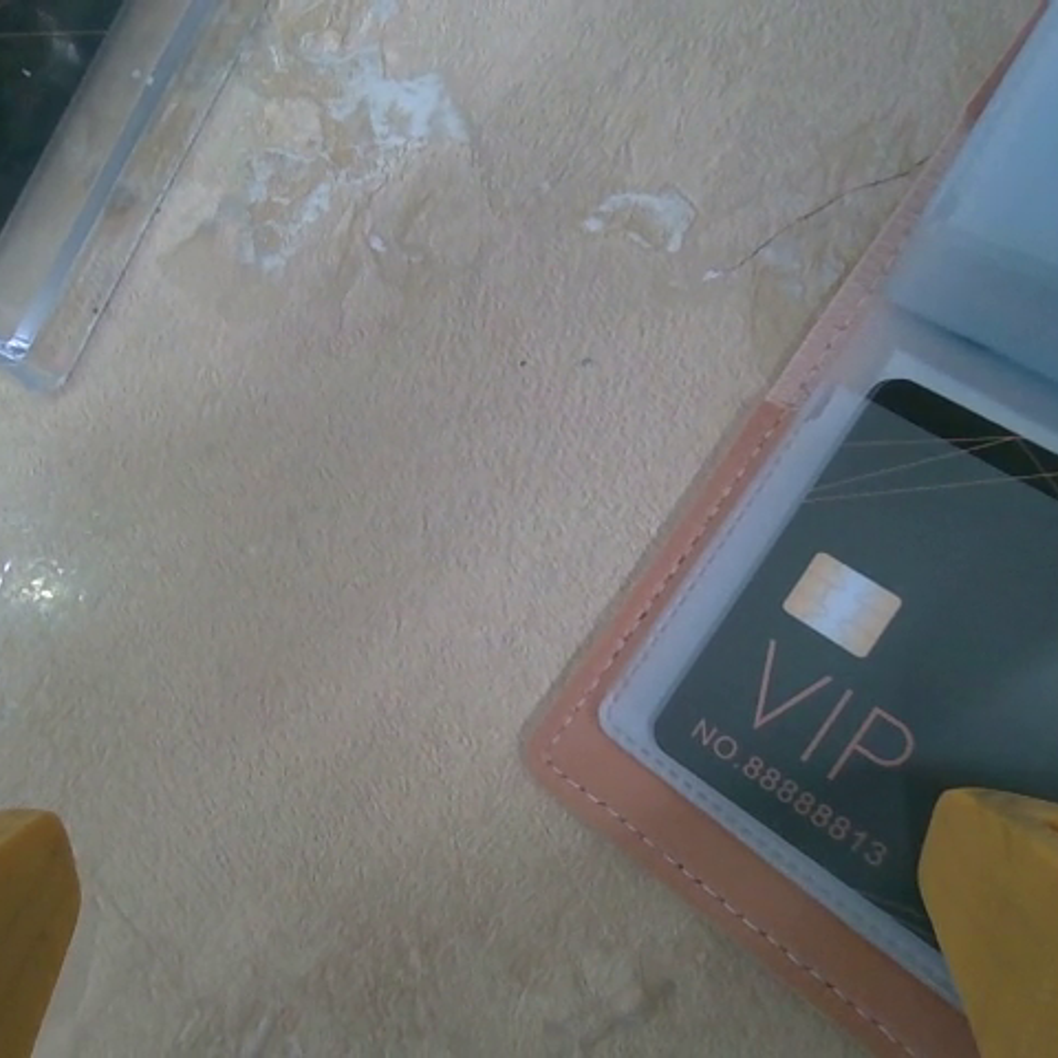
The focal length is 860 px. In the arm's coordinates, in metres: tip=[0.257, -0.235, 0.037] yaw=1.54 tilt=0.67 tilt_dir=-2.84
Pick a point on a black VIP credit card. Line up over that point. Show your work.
Black VIP credit card: pixel (968, 616)
Where the gripper would land: (532, 807)
Error right in the image ~ 0.053 m
Error up in the image ~ 0.025 m
Image right, in the arm's axes = (cos(yaw), sin(yaw)) = (cos(1.54), sin(1.54)) = (0.031, 1.000)
Image up, in the arm's axes = (-sin(yaw), cos(yaw)) = (-1.000, 0.031)
Move = error right * image right + error up * image up = 0.053 * (0.031, 1.000) + 0.025 * (-1.000, 0.031) = (-0.023, 0.054) m
Goal = tip + move = (0.257, -0.235) + (-0.023, 0.054) = (0.234, -0.181) m
Length of the move = sqrt((-0.023)**2 + 0.054**2) = 0.059 m
Lined up already (within 0.02 m)? 0.059 >= 0.02, so no
